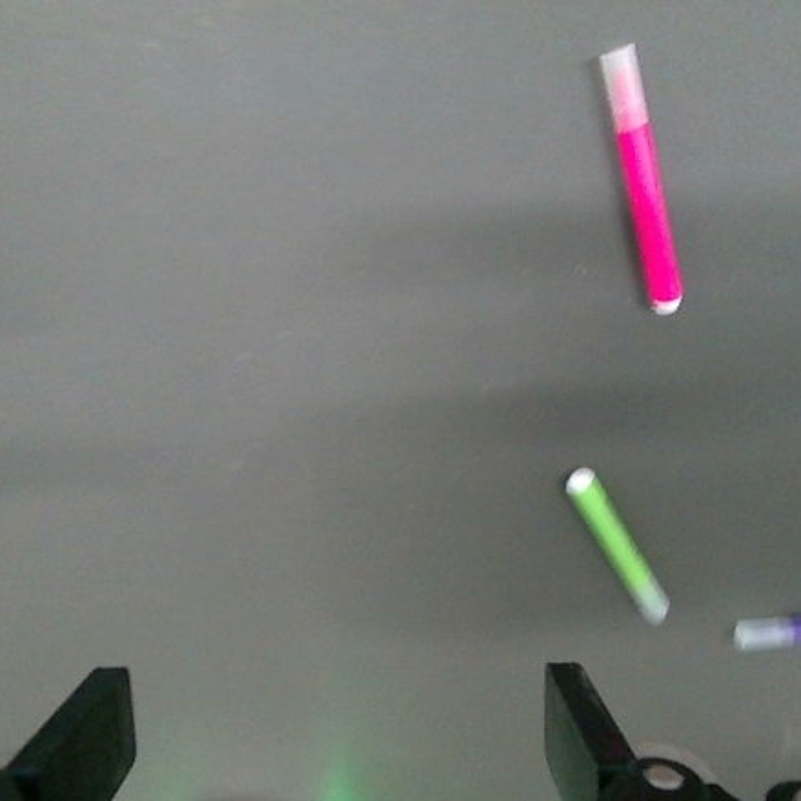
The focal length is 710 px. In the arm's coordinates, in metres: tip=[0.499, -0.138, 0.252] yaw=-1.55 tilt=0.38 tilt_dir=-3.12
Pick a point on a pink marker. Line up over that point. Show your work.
Pink marker: at (621, 68)
Where the gripper would land: (365, 347)
Error right in the image ≈ 0.125 m
Error up in the image ≈ 0.136 m
Image right, in the arm's axes = (cos(yaw), sin(yaw)) = (cos(-1.55), sin(-1.55)) = (0.021, -1.000)
Image up, in the arm's axes = (-sin(yaw), cos(yaw)) = (1.000, 0.021)
Move = error right × image right + error up × image up = 0.125 × (0.021, -1.000) + 0.136 × (1.000, 0.021) = (0.139, -0.122) m
New position = tip + move = (0.499, -0.138) + (0.139, -0.122) = (0.638, -0.260) m
Distance to move = √(0.139² + (-0.122)²) = 0.185 m
Lined up already (within 0.02 m)? 0.185 ≥ 0.02, so no
